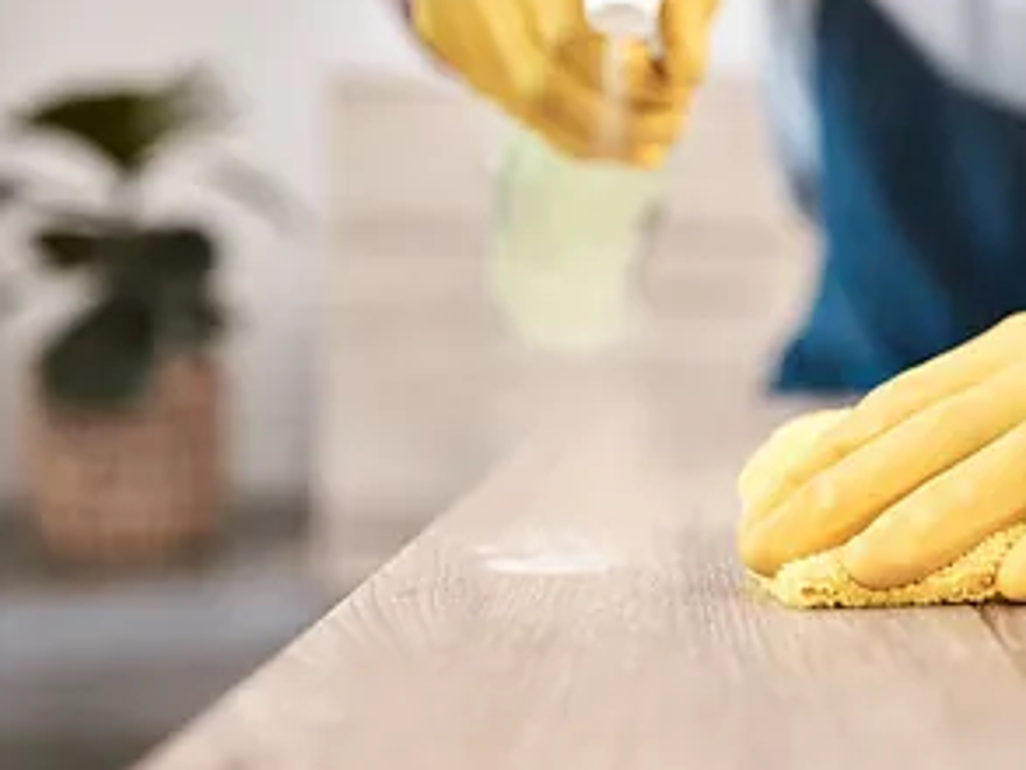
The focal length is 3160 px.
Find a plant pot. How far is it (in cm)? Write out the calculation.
Position in the image: (131, 470)
Opposite edges: (36, 530), (218, 411)
Size in the image = sqrt((218 - 36)^2 + (530 - 411)^2) = 217 px
Physical size: about 26.5 cm
Depth = focal length * physical size / size in the image = 3160 * 26.5 / 217 = 385.9 cm
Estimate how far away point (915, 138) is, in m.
1.969
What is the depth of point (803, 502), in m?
1.076
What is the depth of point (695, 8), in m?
1.297
